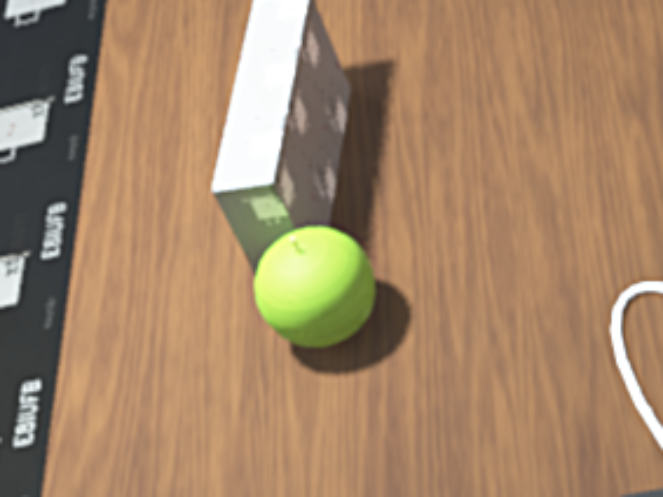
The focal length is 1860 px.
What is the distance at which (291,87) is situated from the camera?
1.109 metres

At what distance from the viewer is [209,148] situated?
1.231 metres

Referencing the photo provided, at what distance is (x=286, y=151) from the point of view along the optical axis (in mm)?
1086

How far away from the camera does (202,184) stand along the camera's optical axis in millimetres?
1209

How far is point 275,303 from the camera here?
104.5cm

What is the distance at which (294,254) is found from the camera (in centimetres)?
104.6

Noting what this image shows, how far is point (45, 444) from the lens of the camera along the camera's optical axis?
2.113m

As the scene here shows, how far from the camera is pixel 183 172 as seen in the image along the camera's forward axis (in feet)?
4.012

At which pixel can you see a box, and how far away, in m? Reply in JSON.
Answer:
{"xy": [282, 127], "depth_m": 1.085}

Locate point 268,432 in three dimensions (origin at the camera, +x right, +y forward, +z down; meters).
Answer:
(-0.035, 1.049, 0.102)
